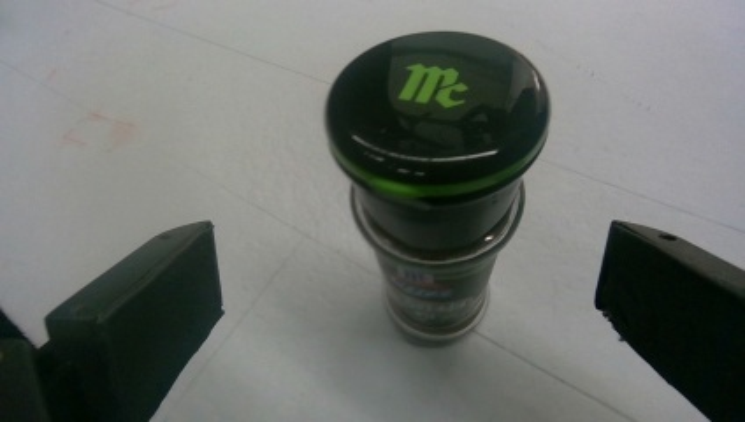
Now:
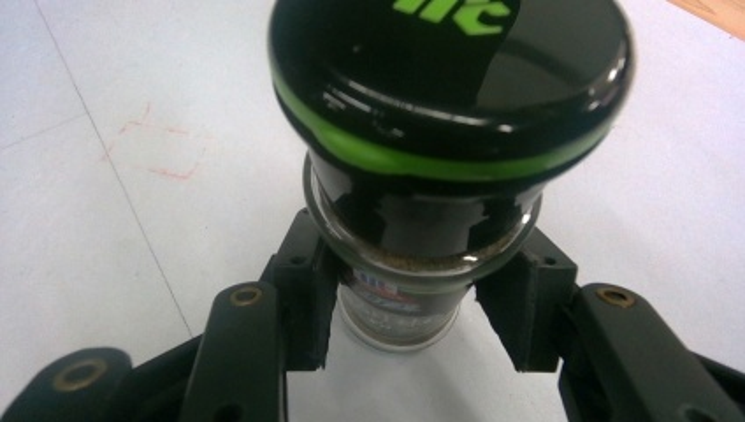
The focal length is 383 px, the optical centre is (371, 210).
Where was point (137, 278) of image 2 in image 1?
[167, 37]
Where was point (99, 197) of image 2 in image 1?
[133, 25]
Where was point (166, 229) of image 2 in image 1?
[172, 21]
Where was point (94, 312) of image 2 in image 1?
[153, 50]
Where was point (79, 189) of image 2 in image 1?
[122, 26]
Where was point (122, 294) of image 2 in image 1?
[163, 42]
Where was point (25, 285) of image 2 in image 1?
[117, 56]
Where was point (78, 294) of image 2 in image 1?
[143, 49]
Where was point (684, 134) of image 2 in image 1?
out of view
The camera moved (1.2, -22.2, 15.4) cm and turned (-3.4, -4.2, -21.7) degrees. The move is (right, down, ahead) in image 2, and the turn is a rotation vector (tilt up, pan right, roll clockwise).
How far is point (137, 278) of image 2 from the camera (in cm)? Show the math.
Match in image 1: (167, 37)
Lens distortion: small
Without the rotation = (167, 37) rotated by (3.4, 4.2, 21.7) degrees = (277, -44)
Disparity in y = -44 − 278 = -322 px
Pixels from centre = -44 − 210 = -254 px
Depth = (focal length × move down − pixels from centre × move ahead) / disparity = (383 × (-22.2) − (-254) × 15.4) / (-322) = (-8502.6 − (-3911.6)) / (-322) = -4591 / (-322) = 14.3 cm
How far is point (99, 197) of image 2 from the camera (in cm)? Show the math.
Match in image 1: (133, 25)
Lens distortion: small
Without the rotation = (133, 25) rotated by (3.4, 4.2, 21.7) degrees = (250, -67)
Disparity in y = -67 − 197 = -264 px
Pixels from centre = -67 − 210 = -277 px
Depth = (focal length × move down − pixels from centre × move ahead) / disparity = (383 × (-22.2) − (-277) × 15.4) / (-264) = (-8502.6 − (-4265.8)) / (-264) = -4236.8 / (-264) = 16.0 cm
